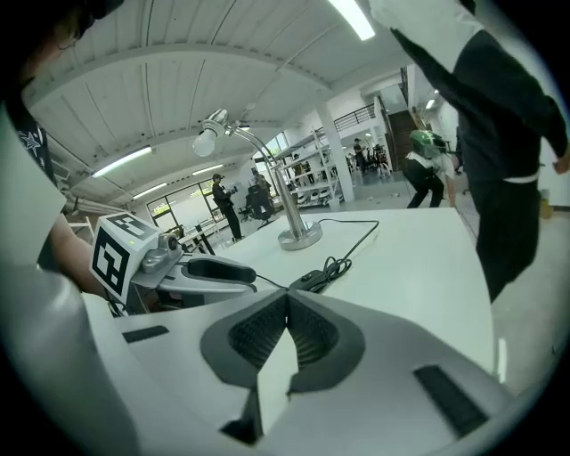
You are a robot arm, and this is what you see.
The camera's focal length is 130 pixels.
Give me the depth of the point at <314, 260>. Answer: about 31.0 cm
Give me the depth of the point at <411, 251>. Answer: about 20.0 cm
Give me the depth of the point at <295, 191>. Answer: about 405.3 cm
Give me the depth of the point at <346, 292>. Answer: about 19.3 cm
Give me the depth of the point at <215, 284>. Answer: about 13.0 cm
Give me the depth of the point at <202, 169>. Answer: about 468.4 cm
